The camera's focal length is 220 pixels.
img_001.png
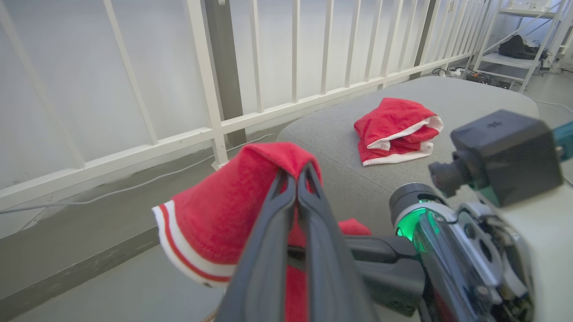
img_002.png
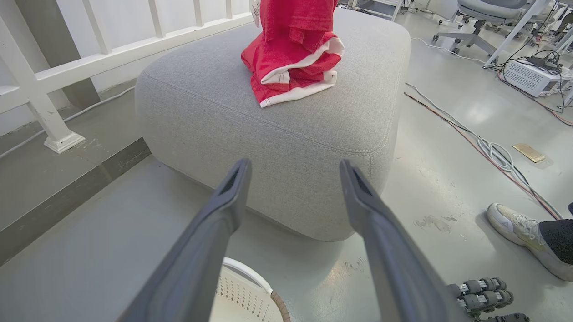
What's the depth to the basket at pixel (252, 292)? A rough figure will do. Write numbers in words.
three hundred eighty-five millimetres
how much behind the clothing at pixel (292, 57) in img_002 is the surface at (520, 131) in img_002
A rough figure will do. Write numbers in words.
seven hundred eighty-five millimetres
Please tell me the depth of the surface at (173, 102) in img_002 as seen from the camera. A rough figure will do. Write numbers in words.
four hundred seven millimetres
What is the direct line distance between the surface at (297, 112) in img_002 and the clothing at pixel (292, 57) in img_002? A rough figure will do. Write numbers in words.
ninety-two millimetres
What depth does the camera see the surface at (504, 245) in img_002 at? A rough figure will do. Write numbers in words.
six hundred thirty millimetres
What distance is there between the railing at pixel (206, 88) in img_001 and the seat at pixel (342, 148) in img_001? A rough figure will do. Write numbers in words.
four hundred eighty-three millimetres
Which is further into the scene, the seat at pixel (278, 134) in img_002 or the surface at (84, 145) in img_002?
the surface at (84, 145) in img_002
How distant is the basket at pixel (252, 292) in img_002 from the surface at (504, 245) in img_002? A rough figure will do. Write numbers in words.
seven hundred forty-nine millimetres
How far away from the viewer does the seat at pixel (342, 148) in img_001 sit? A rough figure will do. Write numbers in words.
five hundred thirty-five millimetres
